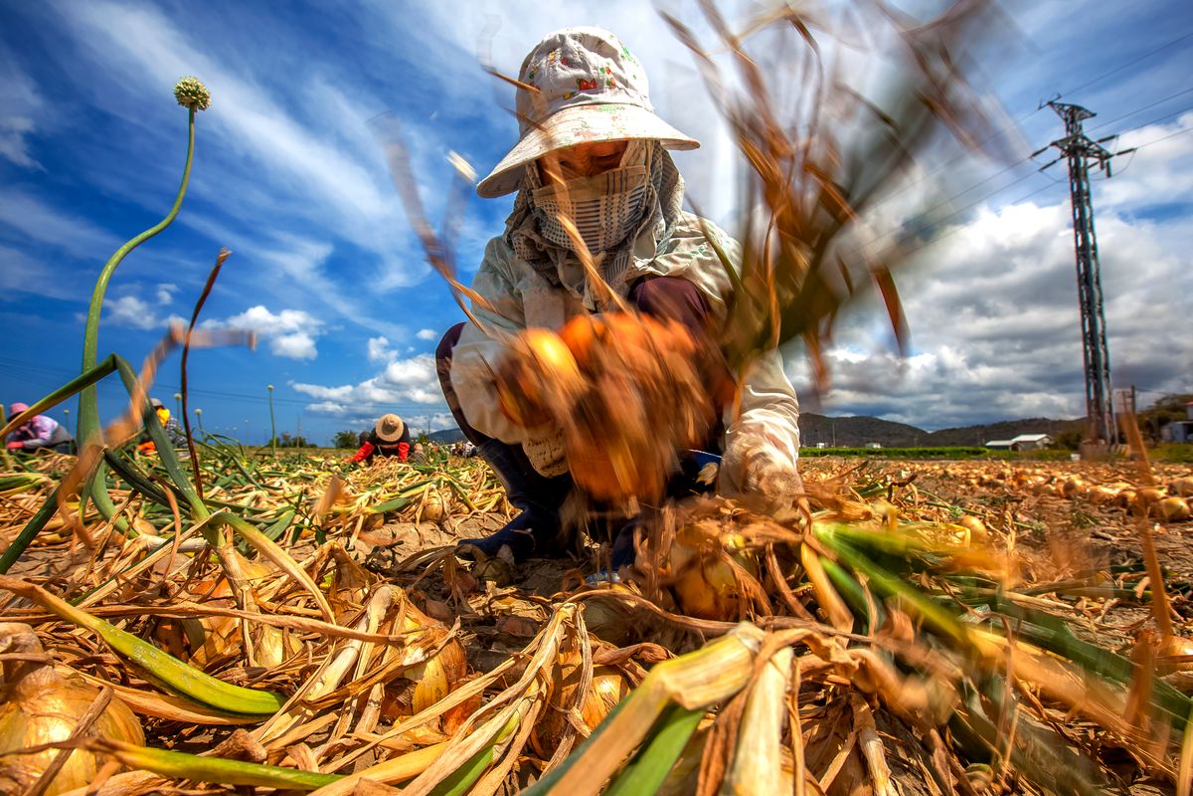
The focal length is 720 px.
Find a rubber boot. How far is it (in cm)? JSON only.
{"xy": [530, 502], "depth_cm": 149.3}
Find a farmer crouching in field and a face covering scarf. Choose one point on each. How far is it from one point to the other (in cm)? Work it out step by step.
Farmer crouching in field: at (626, 257), depth ≈ 123.3 cm
Face covering scarf: at (614, 255), depth ≈ 127.2 cm
Difference across the image ≈ 2.3 cm
Depth difference = 127.2 - 123.3 = 3.9 cm
Total distance = √(difference across the image² + depth difference²) = √(2.3² + 3.9²) = 4.5 cm
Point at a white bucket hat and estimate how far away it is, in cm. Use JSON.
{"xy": [579, 101], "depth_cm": 106.4}
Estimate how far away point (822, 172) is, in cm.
66.4
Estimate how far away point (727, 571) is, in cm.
78.5
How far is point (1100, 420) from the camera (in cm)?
62.7
